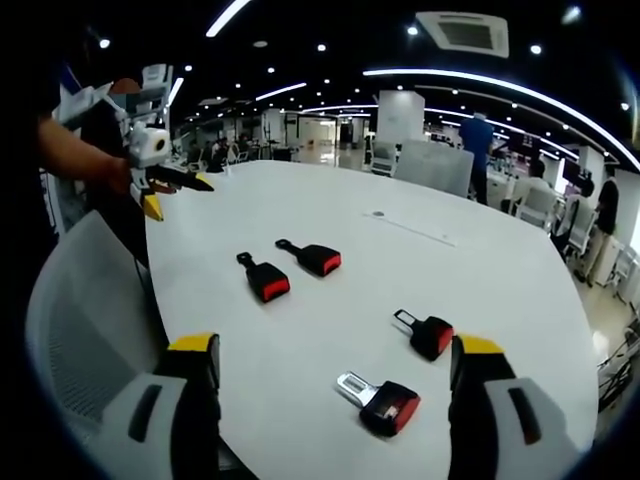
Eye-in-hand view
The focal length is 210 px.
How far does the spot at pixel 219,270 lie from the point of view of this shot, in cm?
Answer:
35.8 centimetres
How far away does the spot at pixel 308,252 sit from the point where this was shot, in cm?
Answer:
37.2 centimetres
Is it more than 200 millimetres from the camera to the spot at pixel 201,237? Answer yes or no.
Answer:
yes
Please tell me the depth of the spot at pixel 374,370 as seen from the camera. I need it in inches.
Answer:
8.1 inches
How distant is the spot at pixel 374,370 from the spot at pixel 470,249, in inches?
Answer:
16.6 inches
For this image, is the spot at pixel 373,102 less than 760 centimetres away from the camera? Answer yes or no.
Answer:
yes
